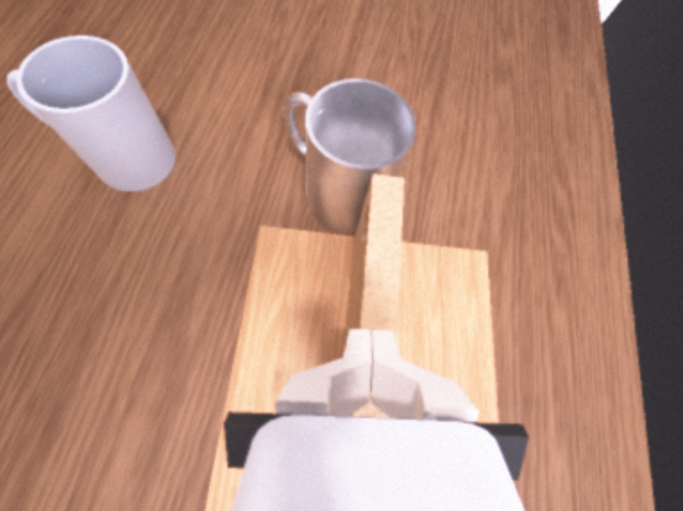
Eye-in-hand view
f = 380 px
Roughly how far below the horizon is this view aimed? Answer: About 70 deg
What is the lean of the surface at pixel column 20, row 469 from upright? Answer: About 90 deg
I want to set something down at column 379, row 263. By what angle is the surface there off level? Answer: About 0 deg
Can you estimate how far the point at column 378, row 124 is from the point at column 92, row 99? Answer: About 0.25 metres
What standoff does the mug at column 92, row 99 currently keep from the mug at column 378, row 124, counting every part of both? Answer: About 0.11 metres
